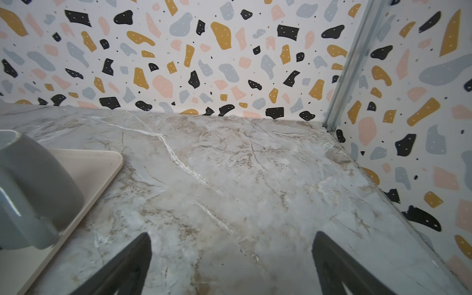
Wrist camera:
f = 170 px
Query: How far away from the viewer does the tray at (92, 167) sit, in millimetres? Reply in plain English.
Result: The tray is at a depth of 281 mm.
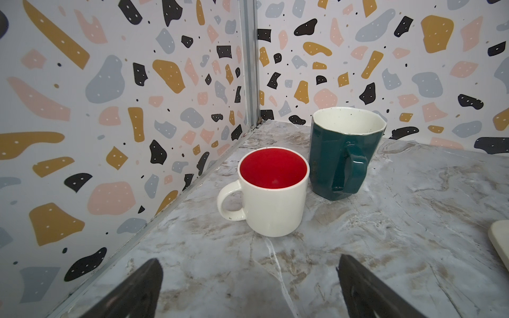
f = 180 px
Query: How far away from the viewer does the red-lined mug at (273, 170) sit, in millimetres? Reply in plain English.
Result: The red-lined mug at (273, 170) is at a depth of 253 mm.
